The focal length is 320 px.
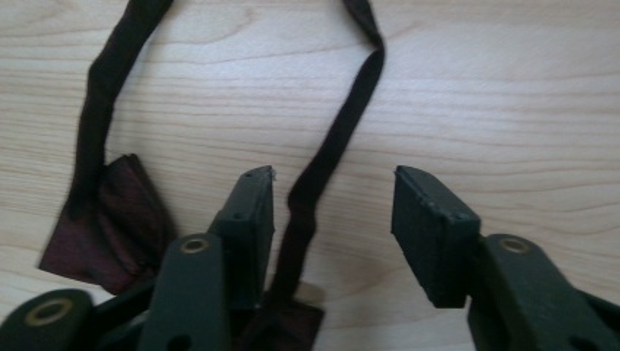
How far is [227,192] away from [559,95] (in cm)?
13.4

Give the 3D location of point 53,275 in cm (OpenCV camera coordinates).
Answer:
(-11.9, 4.7, 14.7)

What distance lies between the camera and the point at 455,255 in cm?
7.2

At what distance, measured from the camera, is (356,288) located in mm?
133

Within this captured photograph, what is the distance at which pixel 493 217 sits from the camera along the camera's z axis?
125 millimetres

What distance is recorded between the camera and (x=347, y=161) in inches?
5.04

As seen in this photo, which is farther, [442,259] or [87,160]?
[87,160]

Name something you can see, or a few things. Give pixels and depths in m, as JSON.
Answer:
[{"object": "bow", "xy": [110, 212], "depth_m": 0.130}, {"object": "strap", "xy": [344, 123], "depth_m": 0.125}]

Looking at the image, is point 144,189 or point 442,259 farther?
point 144,189

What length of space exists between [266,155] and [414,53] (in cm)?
7.0

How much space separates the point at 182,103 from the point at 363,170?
80mm

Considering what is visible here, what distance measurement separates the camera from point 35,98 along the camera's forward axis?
0.139 meters

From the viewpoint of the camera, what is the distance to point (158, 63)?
131mm

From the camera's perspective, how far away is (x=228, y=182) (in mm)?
134

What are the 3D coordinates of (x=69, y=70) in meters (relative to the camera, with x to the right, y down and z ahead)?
(-0.103, -0.045, 0.136)

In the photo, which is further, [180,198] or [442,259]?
[180,198]

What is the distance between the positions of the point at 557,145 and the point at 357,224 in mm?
81

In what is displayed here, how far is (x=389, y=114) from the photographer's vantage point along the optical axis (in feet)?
0.408
